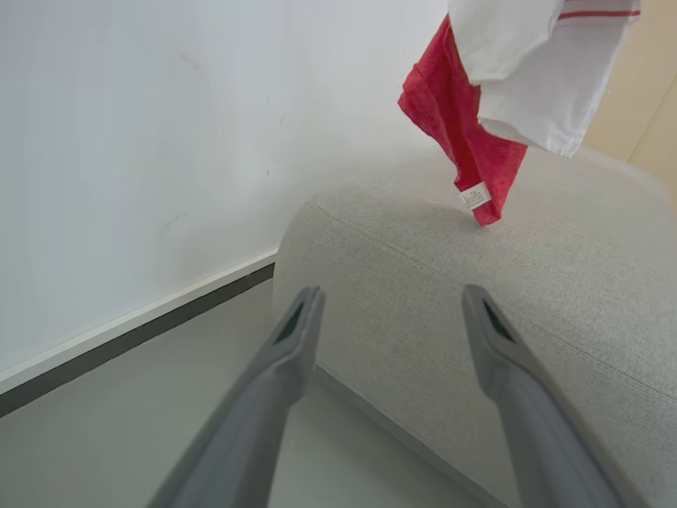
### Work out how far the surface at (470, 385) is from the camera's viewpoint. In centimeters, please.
34.6 cm.

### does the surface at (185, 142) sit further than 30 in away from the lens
No.

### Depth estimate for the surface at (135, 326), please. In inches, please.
23.8 in.

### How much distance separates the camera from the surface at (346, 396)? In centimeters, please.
51.2 cm.

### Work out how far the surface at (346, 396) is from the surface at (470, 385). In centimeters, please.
22.2 cm.

